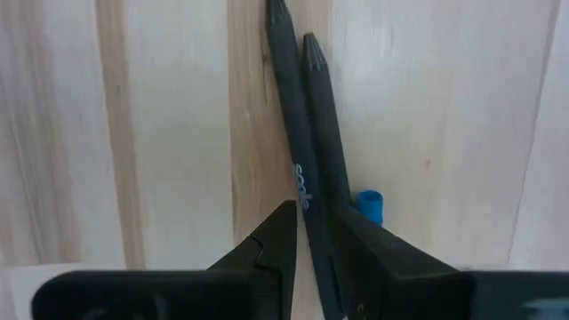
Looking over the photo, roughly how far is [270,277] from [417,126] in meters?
0.096

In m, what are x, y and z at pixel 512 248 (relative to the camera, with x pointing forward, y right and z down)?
(0.139, 0.110, 0.042)

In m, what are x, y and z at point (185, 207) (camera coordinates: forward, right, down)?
(0.115, -0.040, 0.019)

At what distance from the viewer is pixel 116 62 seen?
101 millimetres

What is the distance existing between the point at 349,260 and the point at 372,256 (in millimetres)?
16

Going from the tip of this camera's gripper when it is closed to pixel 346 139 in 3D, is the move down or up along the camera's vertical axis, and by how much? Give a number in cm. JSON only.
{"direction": "up", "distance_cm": 2.7}

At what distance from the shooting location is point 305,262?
12.5 cm

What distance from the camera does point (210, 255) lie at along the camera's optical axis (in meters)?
0.120

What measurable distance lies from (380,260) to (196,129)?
3.11 inches

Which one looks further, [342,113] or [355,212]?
[342,113]

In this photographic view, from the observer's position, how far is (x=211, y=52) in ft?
0.342

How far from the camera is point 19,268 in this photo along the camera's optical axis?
0.112 meters

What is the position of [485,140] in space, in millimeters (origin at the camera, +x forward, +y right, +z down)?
(125, 88, -9)

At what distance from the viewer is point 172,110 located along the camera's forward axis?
10.7 centimetres

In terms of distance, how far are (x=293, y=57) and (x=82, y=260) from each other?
0.114 meters

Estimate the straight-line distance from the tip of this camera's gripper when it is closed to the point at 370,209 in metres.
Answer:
0.025

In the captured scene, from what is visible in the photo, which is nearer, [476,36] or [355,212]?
[355,212]

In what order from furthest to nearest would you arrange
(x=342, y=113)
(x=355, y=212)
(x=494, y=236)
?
(x=494, y=236), (x=342, y=113), (x=355, y=212)

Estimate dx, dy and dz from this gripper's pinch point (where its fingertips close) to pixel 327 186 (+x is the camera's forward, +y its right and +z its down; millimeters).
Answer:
(4, 6, -9)

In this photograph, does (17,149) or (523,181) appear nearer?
(17,149)

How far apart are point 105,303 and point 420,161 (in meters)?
0.120

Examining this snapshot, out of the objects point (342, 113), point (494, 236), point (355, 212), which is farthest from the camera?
point (494, 236)

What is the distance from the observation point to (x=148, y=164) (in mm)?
109

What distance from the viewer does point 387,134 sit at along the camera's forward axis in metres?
0.119

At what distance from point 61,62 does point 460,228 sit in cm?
17.5

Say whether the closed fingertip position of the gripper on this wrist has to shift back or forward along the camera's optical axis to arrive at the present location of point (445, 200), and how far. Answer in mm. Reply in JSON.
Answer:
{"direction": "forward", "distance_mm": 20}

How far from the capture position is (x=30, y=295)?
0.114 metres
